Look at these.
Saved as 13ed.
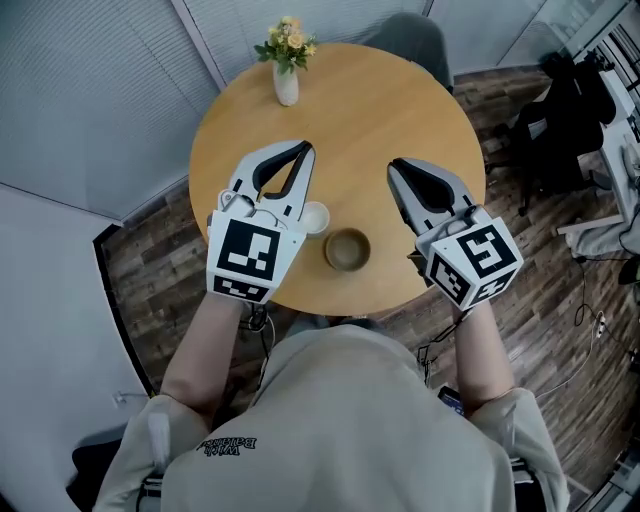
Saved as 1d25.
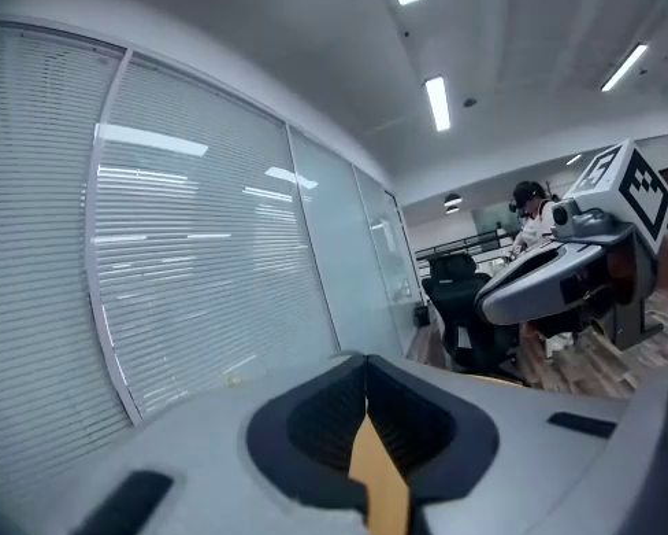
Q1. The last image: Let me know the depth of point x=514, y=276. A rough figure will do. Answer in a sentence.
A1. I'd say 15 centimetres.

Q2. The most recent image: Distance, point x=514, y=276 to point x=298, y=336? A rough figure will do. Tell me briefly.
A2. roughly 107 centimetres

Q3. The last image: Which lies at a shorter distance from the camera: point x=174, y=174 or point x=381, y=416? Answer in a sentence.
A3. Pretty sure it's point x=381, y=416.

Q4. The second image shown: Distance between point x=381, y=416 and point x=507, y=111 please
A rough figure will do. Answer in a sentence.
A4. It comes to 521 centimetres.

